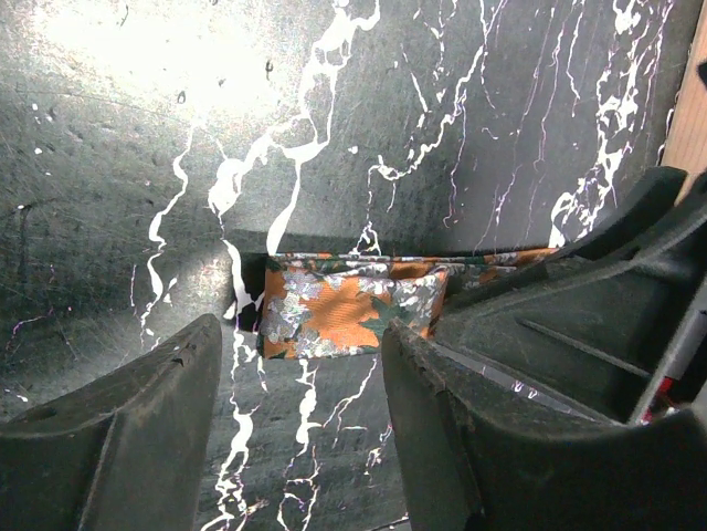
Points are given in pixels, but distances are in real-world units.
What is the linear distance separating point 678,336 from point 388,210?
0.118 meters

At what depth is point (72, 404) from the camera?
0.075 meters

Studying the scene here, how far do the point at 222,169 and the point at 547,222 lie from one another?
0.208 m

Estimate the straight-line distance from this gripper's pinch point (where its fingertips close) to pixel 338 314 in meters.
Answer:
0.032

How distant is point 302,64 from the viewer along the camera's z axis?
17.6cm

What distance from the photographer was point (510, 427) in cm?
6.6

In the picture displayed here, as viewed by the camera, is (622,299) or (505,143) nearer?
(622,299)

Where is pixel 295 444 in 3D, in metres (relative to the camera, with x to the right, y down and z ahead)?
(-0.028, 0.086, 0.227)

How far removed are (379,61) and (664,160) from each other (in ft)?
0.870

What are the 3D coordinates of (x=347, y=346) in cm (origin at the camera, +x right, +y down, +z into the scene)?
(-0.3, 3.1, 18.5)

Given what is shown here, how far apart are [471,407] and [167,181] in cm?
12.5

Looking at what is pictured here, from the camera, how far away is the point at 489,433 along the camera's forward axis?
0.064m

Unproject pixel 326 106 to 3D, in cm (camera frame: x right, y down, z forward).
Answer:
(-1.1, -6.2, 18.7)

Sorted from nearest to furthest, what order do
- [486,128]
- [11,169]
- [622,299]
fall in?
[11,169]
[622,299]
[486,128]

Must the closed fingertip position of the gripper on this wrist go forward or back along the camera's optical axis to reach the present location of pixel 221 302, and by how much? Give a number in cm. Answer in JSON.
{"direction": "forward", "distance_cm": 3.4}

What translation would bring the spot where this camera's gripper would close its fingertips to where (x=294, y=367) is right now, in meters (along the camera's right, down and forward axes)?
(-0.010, 0.027, 0.065)

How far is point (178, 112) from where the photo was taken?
154 millimetres

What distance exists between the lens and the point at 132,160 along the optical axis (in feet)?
0.489

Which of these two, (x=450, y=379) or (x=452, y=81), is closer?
(x=450, y=379)

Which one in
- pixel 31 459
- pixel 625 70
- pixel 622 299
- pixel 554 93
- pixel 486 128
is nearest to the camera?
pixel 31 459

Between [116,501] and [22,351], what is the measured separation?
0.108 meters

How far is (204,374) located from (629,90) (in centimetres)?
31.2

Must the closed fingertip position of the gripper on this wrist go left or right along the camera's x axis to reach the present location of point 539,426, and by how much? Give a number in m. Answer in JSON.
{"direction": "right", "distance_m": 0.042}

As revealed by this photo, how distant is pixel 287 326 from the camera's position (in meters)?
0.171

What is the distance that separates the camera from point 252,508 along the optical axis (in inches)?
8.75

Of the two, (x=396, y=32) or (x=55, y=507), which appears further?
(x=396, y=32)

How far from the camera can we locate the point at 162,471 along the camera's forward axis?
0.086m
